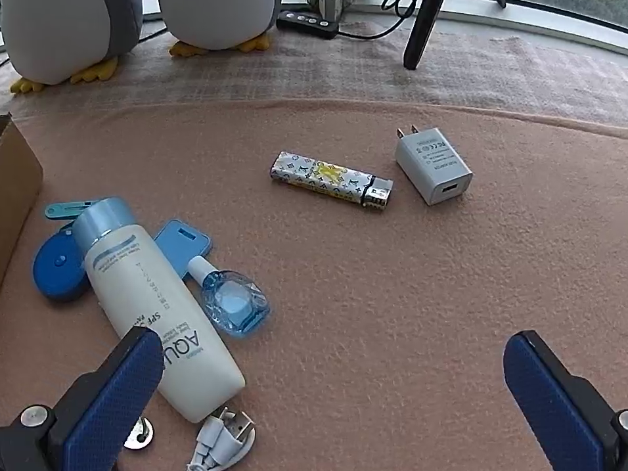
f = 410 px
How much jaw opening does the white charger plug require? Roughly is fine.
2 in
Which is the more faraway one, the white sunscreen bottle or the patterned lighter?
the patterned lighter
